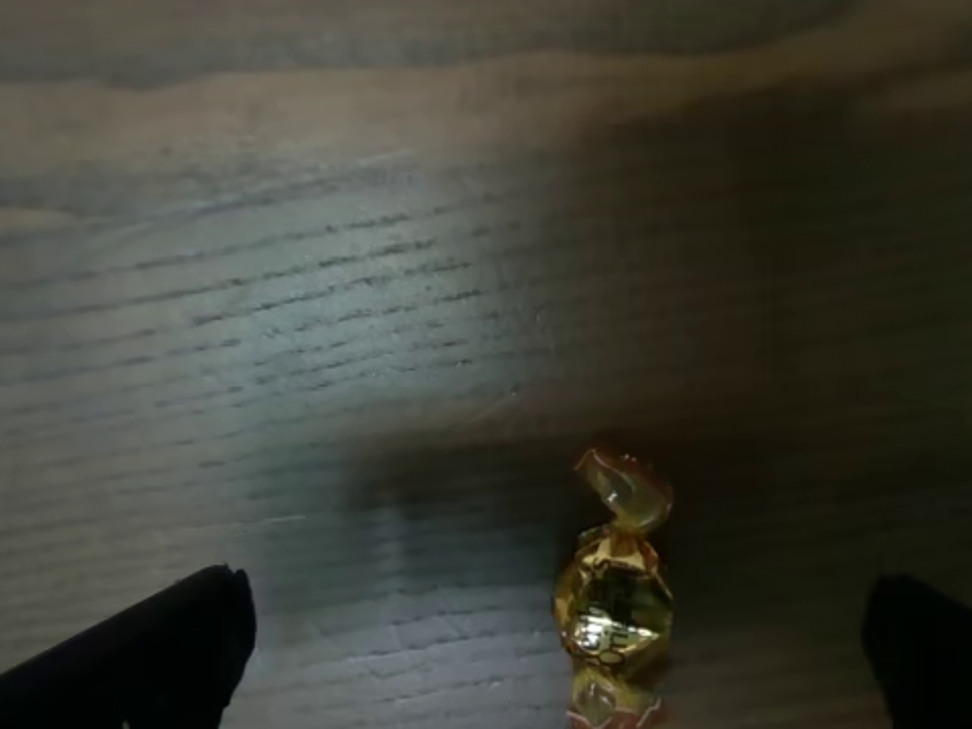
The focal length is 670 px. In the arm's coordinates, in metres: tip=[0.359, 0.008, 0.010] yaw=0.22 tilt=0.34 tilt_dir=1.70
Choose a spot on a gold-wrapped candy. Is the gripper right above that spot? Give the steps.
Gold-wrapped candy: at (612, 588)
Where the gripper would land: (564, 511)
Error right in the picture: about 0.008 m
Error up in the picture: about -0.008 m
Picture right, in the arm's axes = (cos(yaw), sin(yaw)) = (cos(0.22), sin(0.22)) = (0.976, 0.218)
Picture up, in the arm's axes = (-sin(yaw), cos(yaw)) = (-0.218, 0.976)
Move = error right * picture right + error up * picture up = 0.008 * (0.976, 0.218) + (-0.008) * (-0.218, 0.976) = (0.010, -0.006) m
New position = tip + move = (0.359, 0.008) + (0.010, -0.006) = (0.369, 0.002) m
Length of the move = sqrt(0.010^2 + (-0.006)^2) = 0.012 m
Lined up (within 0.02 m)? 0.012 < 0.02, so yes
